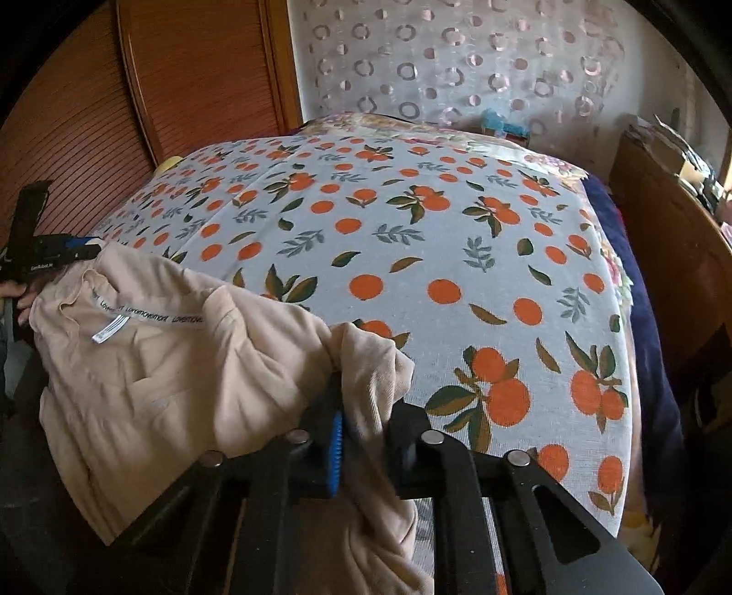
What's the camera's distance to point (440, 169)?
10.8 in

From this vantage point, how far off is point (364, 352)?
4.2 in

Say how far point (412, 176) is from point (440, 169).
1.6 in

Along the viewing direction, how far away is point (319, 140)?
13.7 in

